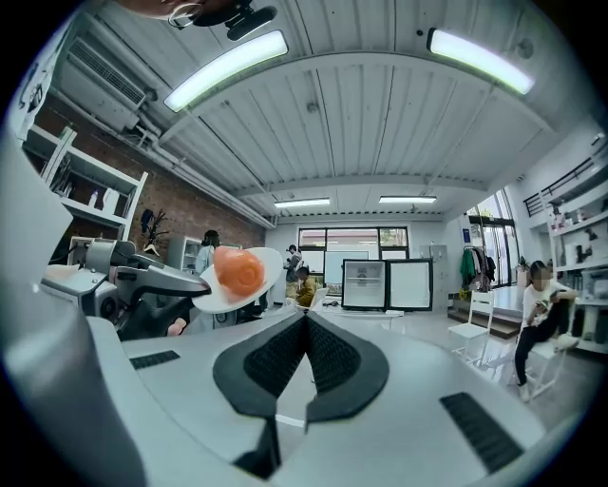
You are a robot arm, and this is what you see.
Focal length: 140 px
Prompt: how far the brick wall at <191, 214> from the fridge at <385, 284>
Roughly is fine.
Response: 3.2 m

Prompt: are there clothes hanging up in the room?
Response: yes, there are clothes hanging on a rack towards the right.

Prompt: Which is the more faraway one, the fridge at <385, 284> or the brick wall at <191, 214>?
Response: the brick wall

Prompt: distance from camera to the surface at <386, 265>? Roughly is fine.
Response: 1.2 m

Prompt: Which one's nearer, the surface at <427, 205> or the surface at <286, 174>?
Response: the surface at <286, 174>

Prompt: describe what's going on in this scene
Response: this is a fisheye view of a bright, workshop-like room with a white ribbed ceiling, long lights and shelves along the sides. a dark gripper is in the foreground, and another robot arm on the left is by a white plate with something orange on it. a few people are around the room, including one sitting on the right.

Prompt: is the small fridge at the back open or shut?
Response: the fridge is open, with its door swung out to the right.

